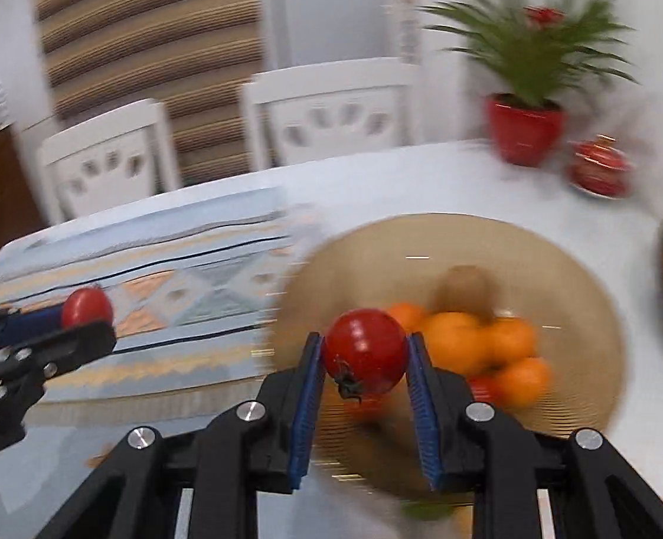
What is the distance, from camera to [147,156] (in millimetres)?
735

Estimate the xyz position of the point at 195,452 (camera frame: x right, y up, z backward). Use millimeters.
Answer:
(-32, -42, -73)

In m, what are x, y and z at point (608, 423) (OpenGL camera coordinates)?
(0.159, -0.094, -0.154)

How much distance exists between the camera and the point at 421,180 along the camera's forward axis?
55.7 cm

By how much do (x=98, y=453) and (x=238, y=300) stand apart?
0.21 meters

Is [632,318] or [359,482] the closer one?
[359,482]

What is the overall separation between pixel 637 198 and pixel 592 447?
619 mm

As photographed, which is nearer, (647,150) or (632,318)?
(632,318)

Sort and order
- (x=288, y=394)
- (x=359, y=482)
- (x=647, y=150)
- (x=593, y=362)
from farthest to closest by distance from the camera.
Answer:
(x=647, y=150), (x=593, y=362), (x=359, y=482), (x=288, y=394)

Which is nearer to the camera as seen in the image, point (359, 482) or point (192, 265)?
point (359, 482)

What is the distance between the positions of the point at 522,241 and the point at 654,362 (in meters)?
0.19

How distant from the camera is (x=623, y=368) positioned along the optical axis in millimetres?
182

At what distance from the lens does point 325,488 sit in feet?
0.70

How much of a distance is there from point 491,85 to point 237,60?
1.38m

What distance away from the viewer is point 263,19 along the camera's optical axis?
93.2 centimetres

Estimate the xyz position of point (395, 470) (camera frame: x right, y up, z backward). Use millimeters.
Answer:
(40, -135, -215)

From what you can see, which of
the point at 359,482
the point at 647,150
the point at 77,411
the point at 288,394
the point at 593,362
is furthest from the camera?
the point at 647,150

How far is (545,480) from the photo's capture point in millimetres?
60

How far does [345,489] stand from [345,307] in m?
0.17

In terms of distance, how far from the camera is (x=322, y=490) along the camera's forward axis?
21.2 cm

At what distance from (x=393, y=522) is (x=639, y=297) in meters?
0.36

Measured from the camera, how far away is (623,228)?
0.41 meters

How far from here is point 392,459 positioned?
0.737ft
